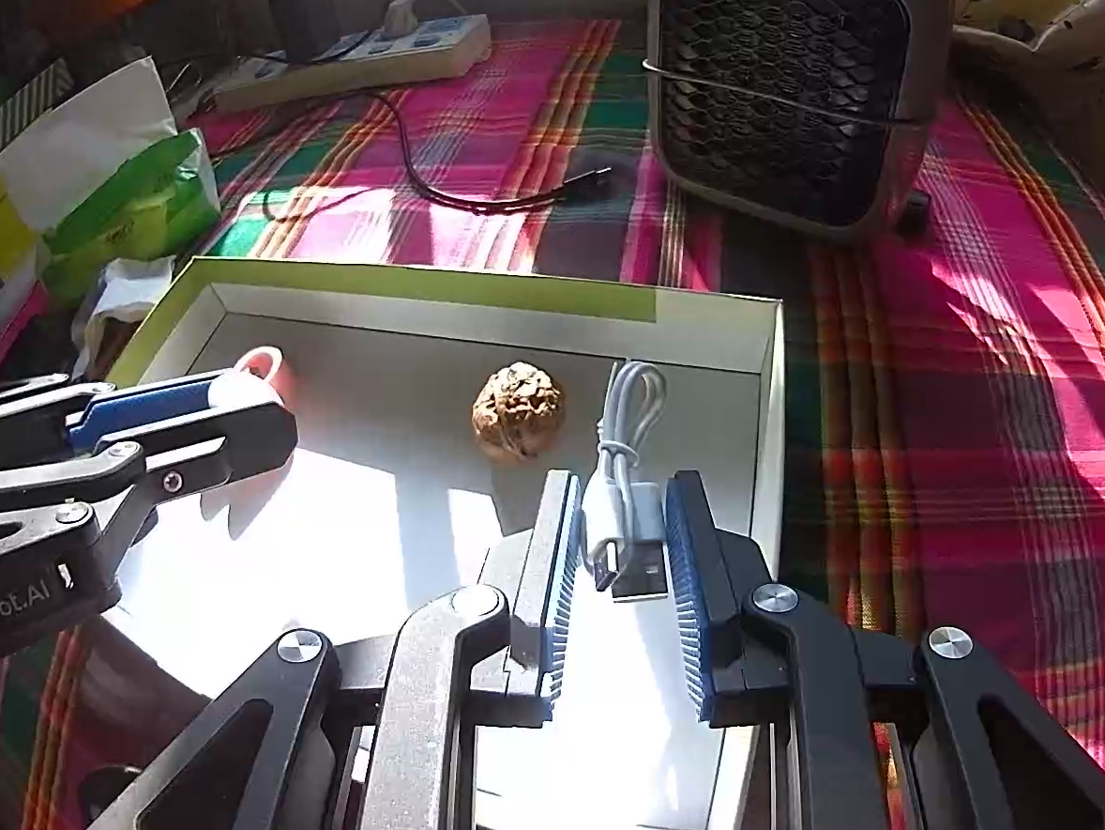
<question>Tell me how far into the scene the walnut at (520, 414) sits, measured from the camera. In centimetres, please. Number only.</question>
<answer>15.9</answer>
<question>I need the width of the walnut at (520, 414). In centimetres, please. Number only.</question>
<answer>2.6</answer>
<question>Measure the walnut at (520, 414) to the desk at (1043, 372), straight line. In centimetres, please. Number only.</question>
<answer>19.7</answer>
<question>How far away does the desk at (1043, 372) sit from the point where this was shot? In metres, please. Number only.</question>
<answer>0.182</answer>
